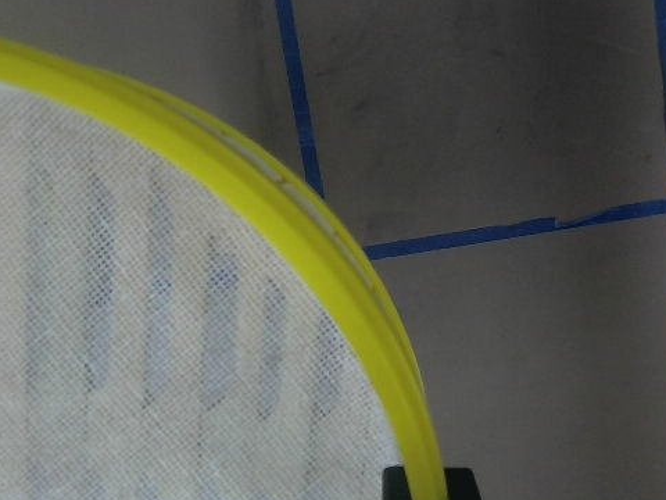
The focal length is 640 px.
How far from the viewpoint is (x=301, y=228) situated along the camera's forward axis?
0.390 feet

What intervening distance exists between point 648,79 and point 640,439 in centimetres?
24.6

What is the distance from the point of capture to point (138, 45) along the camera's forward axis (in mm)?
416

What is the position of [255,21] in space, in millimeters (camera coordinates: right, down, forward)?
(-48, -143, 409)

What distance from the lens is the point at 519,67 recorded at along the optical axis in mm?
404

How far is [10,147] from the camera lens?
144 mm

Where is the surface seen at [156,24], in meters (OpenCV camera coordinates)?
(-0.110, -0.141, 0.414)

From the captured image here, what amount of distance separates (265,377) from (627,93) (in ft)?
1.143

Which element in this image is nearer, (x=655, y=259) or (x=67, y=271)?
(x=67, y=271)

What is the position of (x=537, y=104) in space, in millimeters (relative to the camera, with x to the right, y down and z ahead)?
(132, -93, 406)

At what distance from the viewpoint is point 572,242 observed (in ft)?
1.370

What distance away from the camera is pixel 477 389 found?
0.436 metres

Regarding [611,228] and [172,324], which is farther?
[611,228]

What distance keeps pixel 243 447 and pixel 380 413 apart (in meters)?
0.035

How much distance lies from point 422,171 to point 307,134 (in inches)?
3.08

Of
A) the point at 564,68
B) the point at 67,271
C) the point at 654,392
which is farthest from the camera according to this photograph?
the point at 654,392

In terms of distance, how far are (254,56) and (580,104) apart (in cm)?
21.1

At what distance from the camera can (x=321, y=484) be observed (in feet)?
0.510

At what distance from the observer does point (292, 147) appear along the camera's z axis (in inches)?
16.52

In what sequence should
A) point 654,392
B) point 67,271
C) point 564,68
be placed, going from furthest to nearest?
1. point 654,392
2. point 564,68
3. point 67,271

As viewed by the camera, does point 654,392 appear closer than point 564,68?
No

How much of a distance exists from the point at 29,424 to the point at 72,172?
0.065 meters

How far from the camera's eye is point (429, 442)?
12.3 cm
